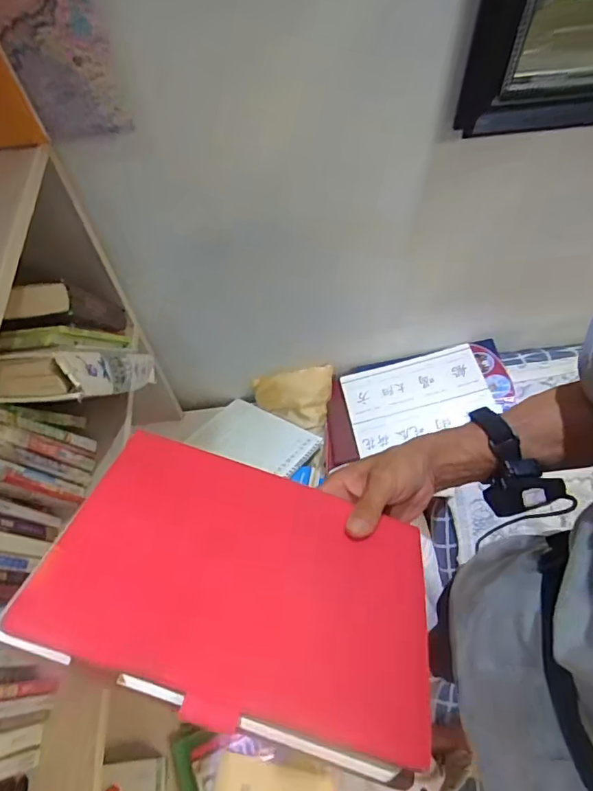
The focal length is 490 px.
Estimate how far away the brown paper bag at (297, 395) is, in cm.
111.8
